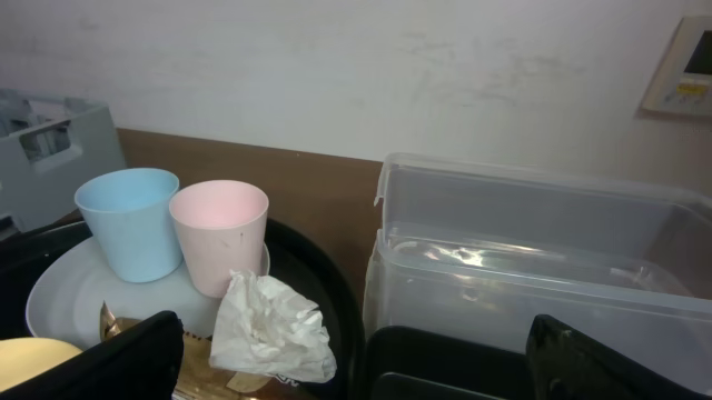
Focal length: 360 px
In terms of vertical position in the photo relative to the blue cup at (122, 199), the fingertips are further down.
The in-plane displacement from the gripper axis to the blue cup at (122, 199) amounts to 0.212m to the left and 0.065m down.
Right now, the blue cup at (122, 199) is 0.316m from the gripper tips.
